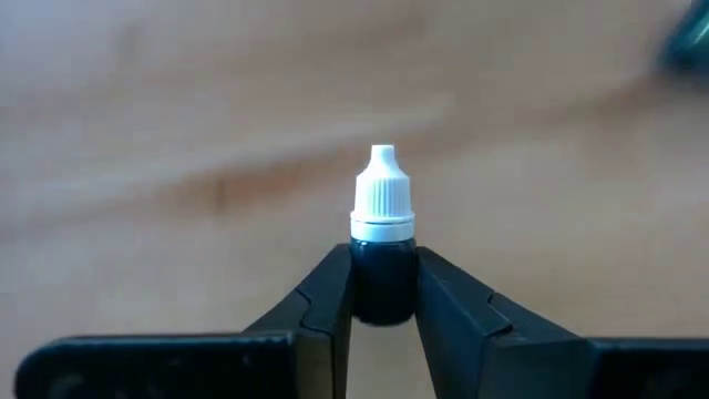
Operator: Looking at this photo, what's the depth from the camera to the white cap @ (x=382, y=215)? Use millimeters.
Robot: I'd estimate 95 mm.
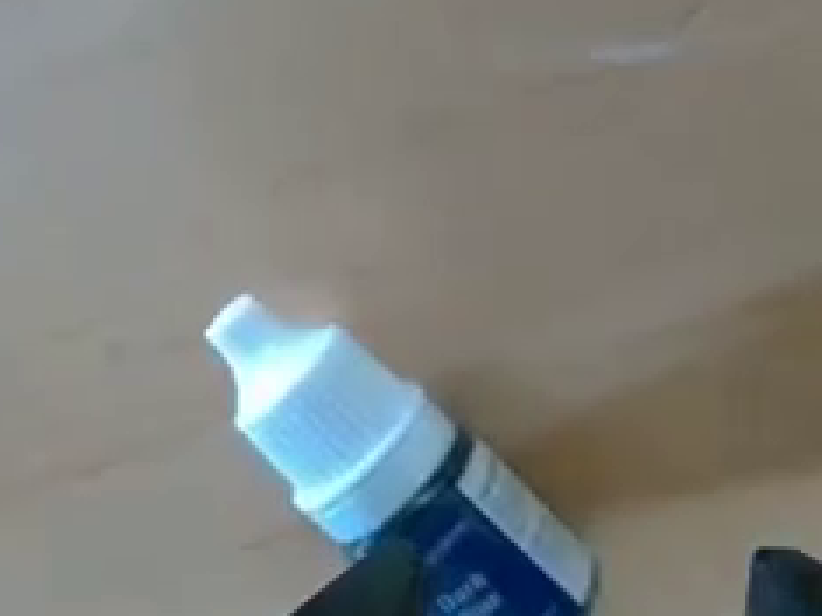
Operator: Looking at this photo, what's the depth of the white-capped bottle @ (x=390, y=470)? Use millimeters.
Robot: I'd estimate 111 mm.
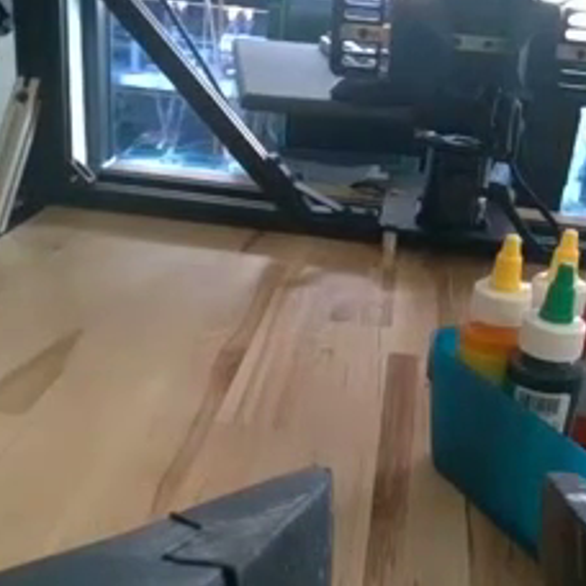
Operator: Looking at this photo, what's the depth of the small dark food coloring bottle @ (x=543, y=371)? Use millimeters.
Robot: I'd estimate 354 mm.
